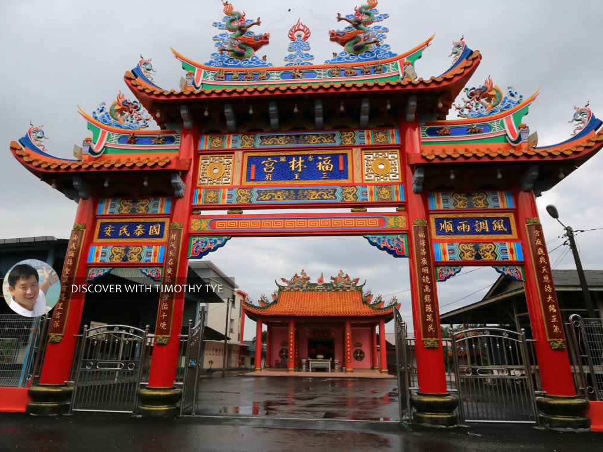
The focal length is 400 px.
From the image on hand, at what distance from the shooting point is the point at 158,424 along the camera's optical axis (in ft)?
21.3

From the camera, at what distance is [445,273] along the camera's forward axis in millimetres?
7438

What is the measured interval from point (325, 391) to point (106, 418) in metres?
9.53

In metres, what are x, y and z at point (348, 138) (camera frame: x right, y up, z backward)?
(1.01, 1.90, -8.70)

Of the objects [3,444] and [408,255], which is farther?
[408,255]

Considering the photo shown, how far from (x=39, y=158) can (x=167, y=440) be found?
20.6ft

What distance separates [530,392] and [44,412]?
846 centimetres

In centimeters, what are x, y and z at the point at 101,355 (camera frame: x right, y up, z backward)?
(-390, -252, -768)

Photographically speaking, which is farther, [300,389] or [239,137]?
[300,389]

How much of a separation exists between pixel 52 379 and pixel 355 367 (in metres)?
23.5

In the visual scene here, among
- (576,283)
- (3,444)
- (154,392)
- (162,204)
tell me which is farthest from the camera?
(576,283)

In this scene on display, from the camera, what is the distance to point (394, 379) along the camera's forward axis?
24181 millimetres

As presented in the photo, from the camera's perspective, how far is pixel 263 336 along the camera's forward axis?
54782 mm

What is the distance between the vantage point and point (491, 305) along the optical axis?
17.5 m

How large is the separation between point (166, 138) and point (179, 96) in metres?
1.12

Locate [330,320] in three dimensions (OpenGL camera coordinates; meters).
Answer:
(2.00, -6.61, -27.78)

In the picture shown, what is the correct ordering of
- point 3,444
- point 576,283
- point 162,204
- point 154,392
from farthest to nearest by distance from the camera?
point 576,283 > point 162,204 > point 154,392 > point 3,444

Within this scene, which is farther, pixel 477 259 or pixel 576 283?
pixel 576 283

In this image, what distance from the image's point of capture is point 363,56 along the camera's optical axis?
9.27 meters

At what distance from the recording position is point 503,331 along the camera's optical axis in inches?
280

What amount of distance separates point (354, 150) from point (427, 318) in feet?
12.2

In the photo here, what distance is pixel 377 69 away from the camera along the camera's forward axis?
358 inches

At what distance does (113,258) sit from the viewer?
317 inches
